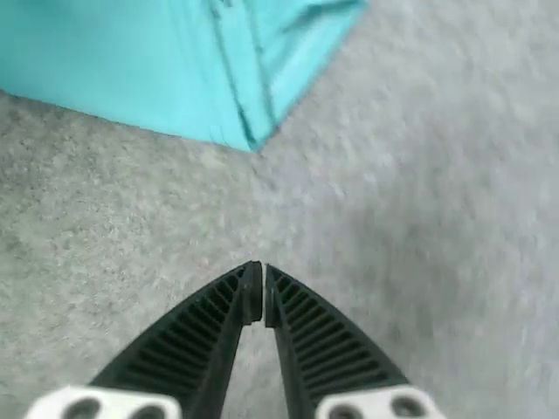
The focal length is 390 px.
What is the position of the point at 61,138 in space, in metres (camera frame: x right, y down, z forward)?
(-0.123, -0.039, 0.214)

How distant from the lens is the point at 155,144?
22.4cm

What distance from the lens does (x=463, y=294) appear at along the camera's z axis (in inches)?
11.30

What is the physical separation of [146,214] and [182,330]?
0.147m

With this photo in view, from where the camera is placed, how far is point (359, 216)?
0.849 ft

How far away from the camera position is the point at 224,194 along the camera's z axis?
23.7 cm

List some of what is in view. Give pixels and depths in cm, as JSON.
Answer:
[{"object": "teal shirt", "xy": [175, 60], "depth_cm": 21.8}]

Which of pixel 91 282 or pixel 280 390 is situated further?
pixel 280 390

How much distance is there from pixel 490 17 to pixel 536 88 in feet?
0.193

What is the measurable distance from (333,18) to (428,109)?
0.273 ft

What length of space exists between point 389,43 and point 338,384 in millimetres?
217

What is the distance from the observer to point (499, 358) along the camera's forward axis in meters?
0.305

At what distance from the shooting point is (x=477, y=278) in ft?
0.942

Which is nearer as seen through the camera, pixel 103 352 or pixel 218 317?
pixel 218 317

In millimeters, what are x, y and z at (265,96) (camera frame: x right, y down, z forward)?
(-13, -67, 231)

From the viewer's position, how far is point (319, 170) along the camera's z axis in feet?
0.812

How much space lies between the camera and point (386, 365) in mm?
87

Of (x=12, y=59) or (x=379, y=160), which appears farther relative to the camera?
(x=379, y=160)
